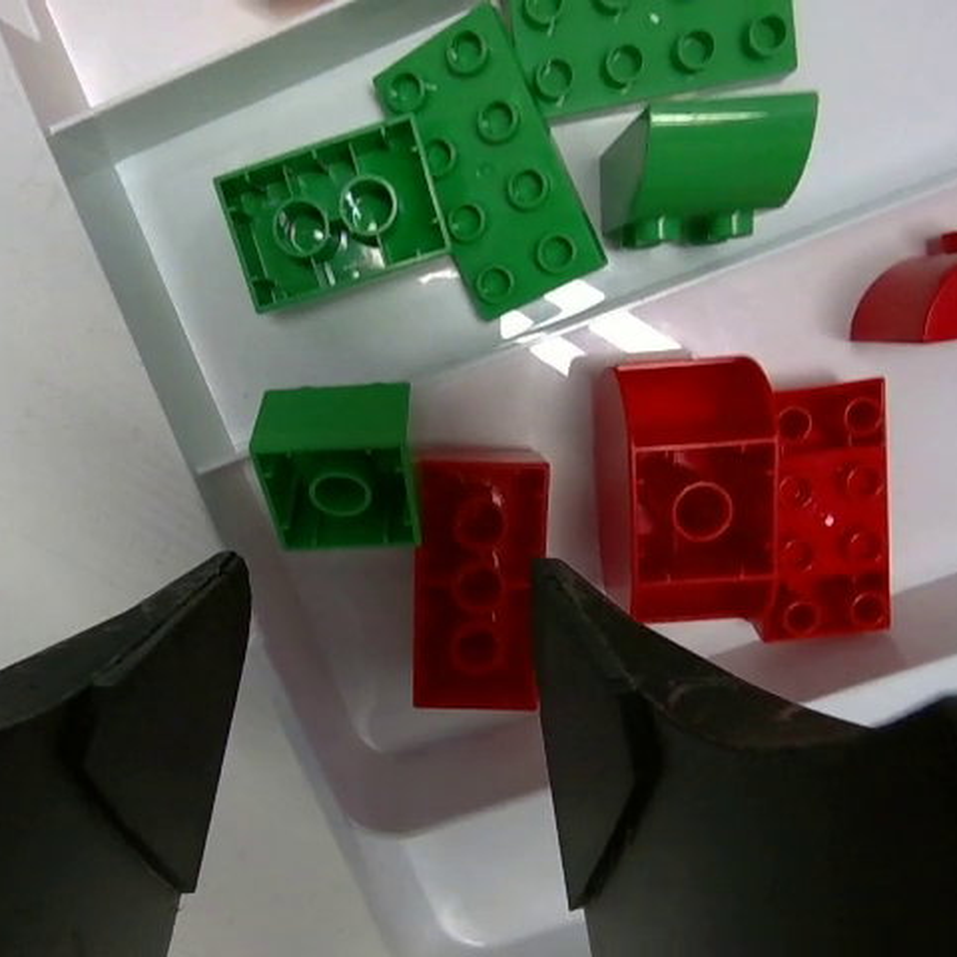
From the middle of the image, which direction, right or left, should a sideways sweep go so that it meets the tray at (944, 90) on its way to the border?
Right.

Looking at the front of a transparency of this image, is the green lego at (523, 238) on the left or right of the green brick at (329, 447)?
Right.

To stop the green lego at (523, 238) from being pushed sideways into the green brick at (329, 447), which side of the green lego at (523, 238) should a stopper go on, right or left, as the camera sees it?
Left.

